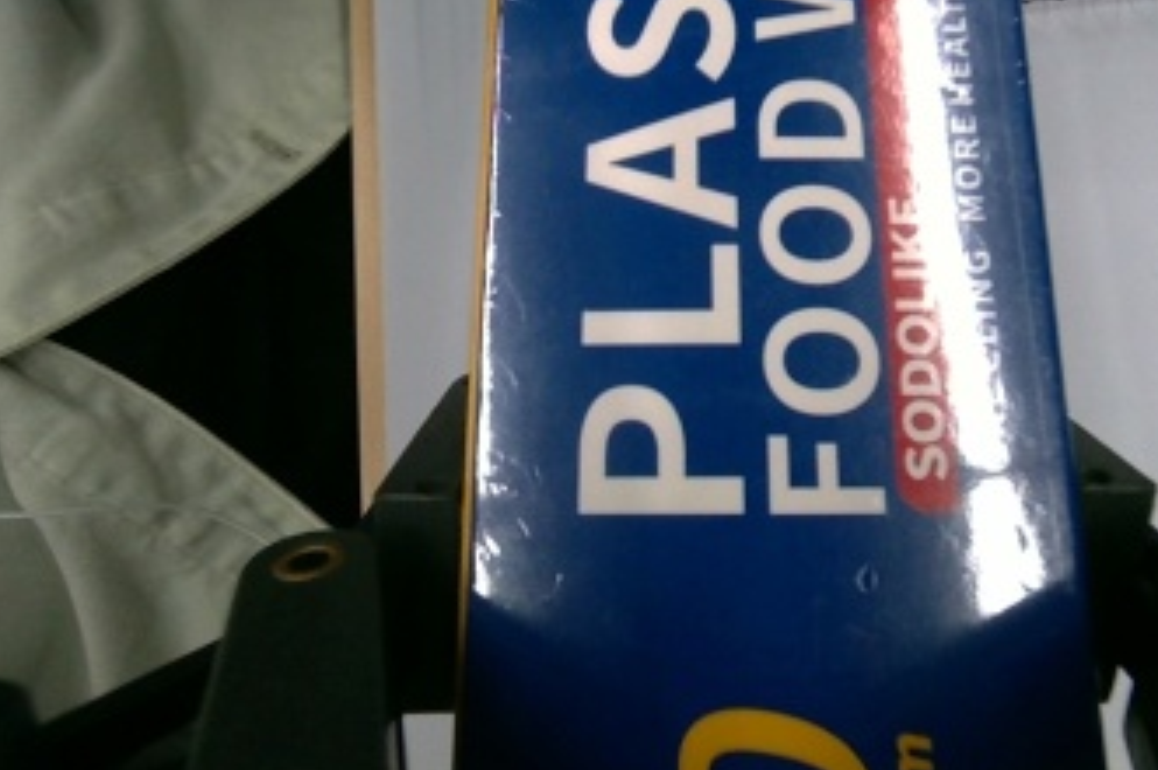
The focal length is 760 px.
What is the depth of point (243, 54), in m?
0.336
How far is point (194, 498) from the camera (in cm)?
29.0
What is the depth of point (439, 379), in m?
0.266
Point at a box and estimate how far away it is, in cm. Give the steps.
Position in the image: (774, 558)
Opposite edges: (477, 357), (1058, 357)
Apparent size = 1058 - 477 = 581 px
Physical size ≈ 5.4 cm
Depth = focal length · physical size / apparent size = 760 · 5.4 / 581 = 7.1 cm
